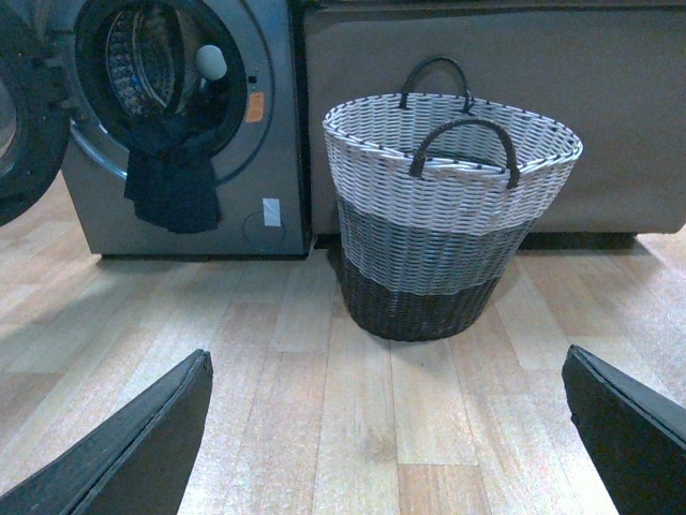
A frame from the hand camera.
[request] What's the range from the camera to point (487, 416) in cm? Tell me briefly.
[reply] Around 70.2cm.
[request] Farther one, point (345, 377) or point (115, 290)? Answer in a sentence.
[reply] That would be point (115, 290).
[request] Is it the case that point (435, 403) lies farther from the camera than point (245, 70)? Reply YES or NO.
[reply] NO.
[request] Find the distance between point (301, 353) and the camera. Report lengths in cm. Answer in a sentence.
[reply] It's roughly 84.2cm from the lens.
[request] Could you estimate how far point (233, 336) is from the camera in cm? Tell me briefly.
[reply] Maybe 88.4cm.
